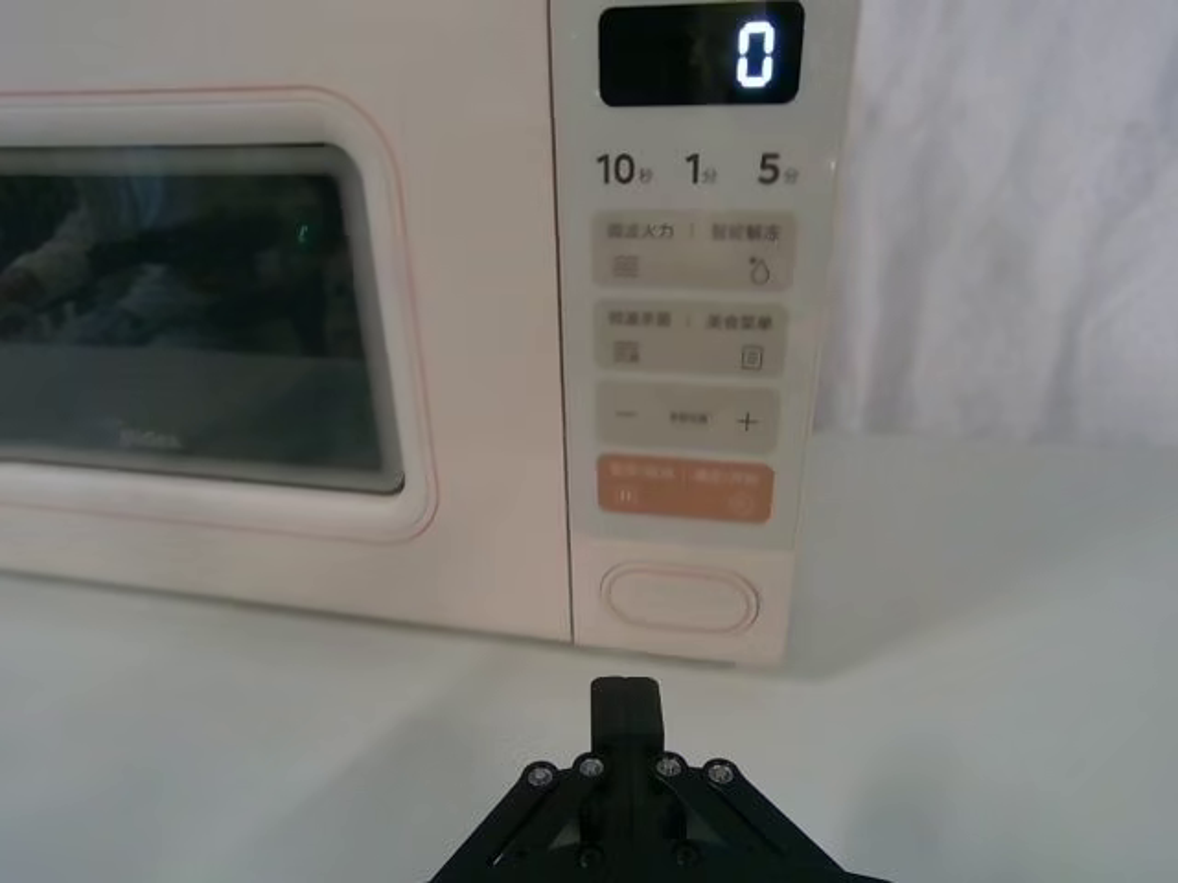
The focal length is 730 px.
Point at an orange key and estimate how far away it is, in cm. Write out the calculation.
Pixel: (681, 490)
Edges: (597, 482), (772, 494)
Size in pixels = √((772 - 597)² + (494 - 482)²) = 175 px
True size ≈ 5.9 cm
Depth = focal length × true size / size in pixels = 730 × 5.9 / 175 = 24.6 cm
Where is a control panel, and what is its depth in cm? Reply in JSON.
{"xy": [685, 332], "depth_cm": 22.2}
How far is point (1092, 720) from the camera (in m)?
0.268
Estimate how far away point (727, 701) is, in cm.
27.9
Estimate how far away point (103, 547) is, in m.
0.318
